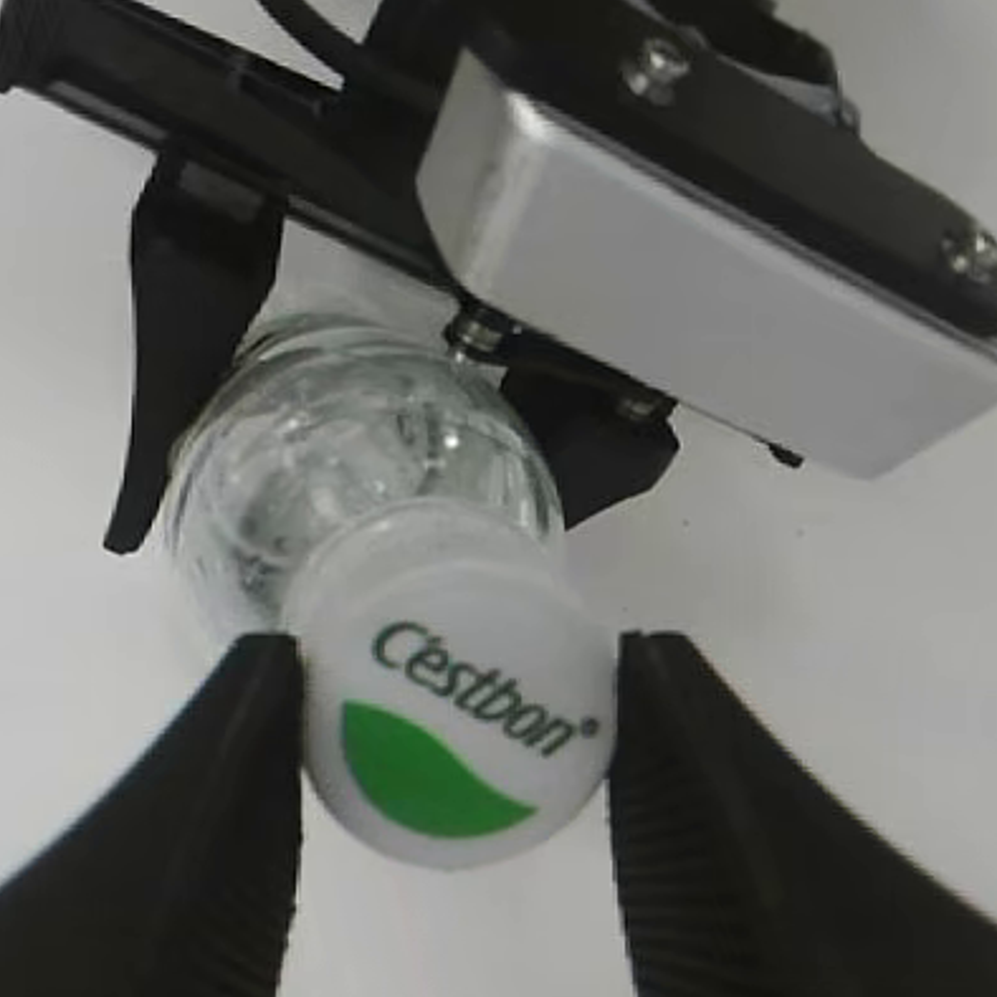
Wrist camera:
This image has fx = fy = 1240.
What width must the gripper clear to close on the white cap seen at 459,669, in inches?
1.1 in
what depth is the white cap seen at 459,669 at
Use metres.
0.111 m
